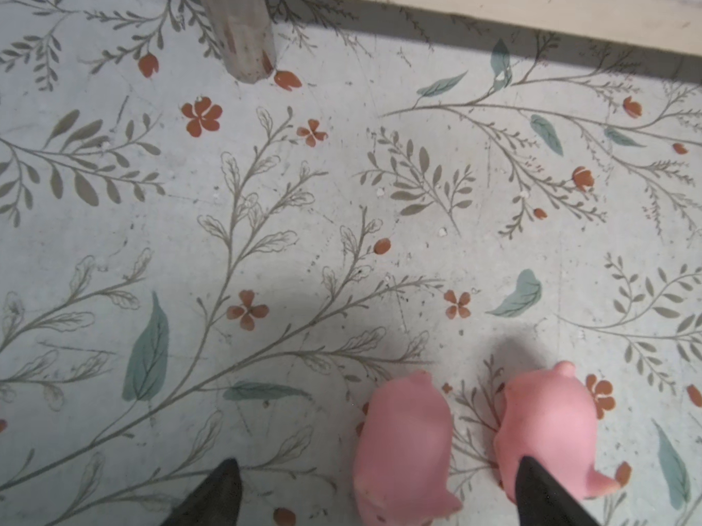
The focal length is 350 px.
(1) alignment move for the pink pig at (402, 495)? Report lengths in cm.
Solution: right: 0.8 centimetres, down: 1.1 centimetres
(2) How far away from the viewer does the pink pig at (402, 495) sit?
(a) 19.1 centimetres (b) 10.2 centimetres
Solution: (b) 10.2 centimetres
